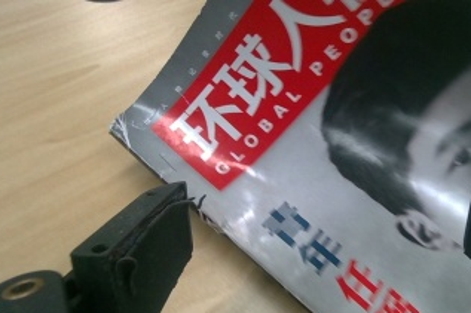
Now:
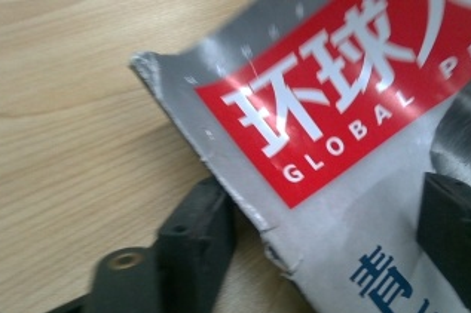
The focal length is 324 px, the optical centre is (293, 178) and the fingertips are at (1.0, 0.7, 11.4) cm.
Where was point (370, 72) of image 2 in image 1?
[265, 83]
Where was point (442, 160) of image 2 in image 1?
[330, 134]
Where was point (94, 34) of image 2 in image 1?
[103, 88]
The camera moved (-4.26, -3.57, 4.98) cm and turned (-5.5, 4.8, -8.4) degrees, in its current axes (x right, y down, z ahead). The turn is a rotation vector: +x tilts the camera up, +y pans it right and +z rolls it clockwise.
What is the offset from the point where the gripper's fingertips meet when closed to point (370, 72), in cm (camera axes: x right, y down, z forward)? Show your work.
Match in image 1: (265, 83)
Lens distortion: small
Corrected for the turn = (265, 83) rotated by (5.5, -4.8, 8.4) degrees = (253, 42)
Disparity in x = 253 − 370 = -117 px
Pixels from centre = 253 − 293 = -40 px
Depth = (focal length × move right − pixels from centre × move ahead) / disparity = (324 × (-4.26) − (-40) × 4.98) / (-117) = (-1380.24 − (-199.2)) / (-117) = -1181.04 / (-117) = 10.1 cm
Right of the camera = (x − centre x) × depth / focal length = (370 − 293) × 10.1 / 324 = 2.4 cm
Down from the camera = (y − centre y) × depth / focal length = (72 − 178) × 10.1 / 324 = -3.3 cm
From the fingertips = (right, down, depth) − fingertips = (2.4, -3.3, 10.1) − (1.0, 0.7, 11.4) = (1.4, -4.0, -1.3) cm
Would the fingertips close on that exact spot? no
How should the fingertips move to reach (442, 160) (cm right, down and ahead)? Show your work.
Match in image 1: (330, 134)
Lens distortion: small
Corrected for the turn = (330, 134) rotated by (5.5, -4.8, 8.4) degrees = (312, 106)
Disparity in x = 312 − 442 = -130 px
Pixels from centre = 312 − 293 = 19 px
Depth = (focal length × move right − pixels from centre × move ahead) / disparity = (324 × (-4.26) − 19 × 4.98) / (-130) = (-1380.24 − 94.62) / (-130) = -1474.86 / (-130) = 11.3 cm
Right of the camera = (x − centre x) × depth / focal length = (442 − 293) × 11.3 / 324 = 5.2 cm
Down from the camera = (y − centre y) × depth / focal length = (160 − 178) × 11.3 / 324 = -0.6 cm
From the fingertips = (right, down, depth) − fingertips = (5.2, -0.6, 11.3) − (1.0, 0.7, 11.4) = (4.2, -1.3, -0.1) cm
Would the fingertips close on that exact spot? maybe
